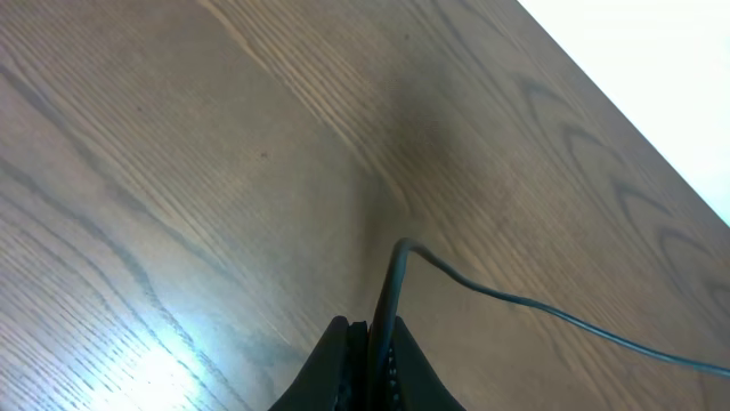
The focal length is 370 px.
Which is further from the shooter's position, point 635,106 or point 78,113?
point 635,106

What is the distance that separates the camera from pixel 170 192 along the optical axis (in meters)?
0.366

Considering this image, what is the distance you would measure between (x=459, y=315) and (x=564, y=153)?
10.56 inches

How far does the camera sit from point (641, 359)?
477 millimetres

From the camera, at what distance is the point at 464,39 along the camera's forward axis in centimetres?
49.3

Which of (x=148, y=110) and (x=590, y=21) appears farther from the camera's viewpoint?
(x=590, y=21)

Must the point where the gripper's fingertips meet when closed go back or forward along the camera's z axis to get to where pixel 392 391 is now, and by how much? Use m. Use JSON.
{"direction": "back", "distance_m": 0.027}

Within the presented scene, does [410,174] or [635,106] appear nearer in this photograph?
[410,174]

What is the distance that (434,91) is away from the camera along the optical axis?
46.6cm

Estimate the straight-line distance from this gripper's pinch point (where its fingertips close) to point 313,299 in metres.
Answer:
0.300

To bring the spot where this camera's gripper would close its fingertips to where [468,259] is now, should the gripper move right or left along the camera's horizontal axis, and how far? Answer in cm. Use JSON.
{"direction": "right", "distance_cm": 11.9}

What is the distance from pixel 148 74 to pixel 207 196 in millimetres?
142

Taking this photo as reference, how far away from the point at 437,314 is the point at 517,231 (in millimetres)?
149

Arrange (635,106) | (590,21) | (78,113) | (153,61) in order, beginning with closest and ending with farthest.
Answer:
(78,113), (153,61), (590,21), (635,106)

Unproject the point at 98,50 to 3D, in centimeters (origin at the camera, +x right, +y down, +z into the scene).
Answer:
(-27.3, -15.7, 37.2)

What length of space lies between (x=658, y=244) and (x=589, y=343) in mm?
187

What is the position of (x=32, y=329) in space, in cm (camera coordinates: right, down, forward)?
(-29.1, 10.7, 31.8)

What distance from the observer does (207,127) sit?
1.266 feet

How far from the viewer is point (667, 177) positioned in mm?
546

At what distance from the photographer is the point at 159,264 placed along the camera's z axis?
352mm

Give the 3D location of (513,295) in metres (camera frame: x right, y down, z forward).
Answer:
(0.176, 0.107, 0.444)

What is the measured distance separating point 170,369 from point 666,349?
0.603 meters

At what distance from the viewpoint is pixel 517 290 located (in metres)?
0.447

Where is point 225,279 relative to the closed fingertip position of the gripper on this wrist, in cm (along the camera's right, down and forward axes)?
(-14.0, 3.8, 27.0)

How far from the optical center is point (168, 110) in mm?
379

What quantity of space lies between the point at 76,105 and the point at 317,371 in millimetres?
421

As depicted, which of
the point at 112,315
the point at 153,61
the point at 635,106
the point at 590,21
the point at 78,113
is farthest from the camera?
the point at 635,106
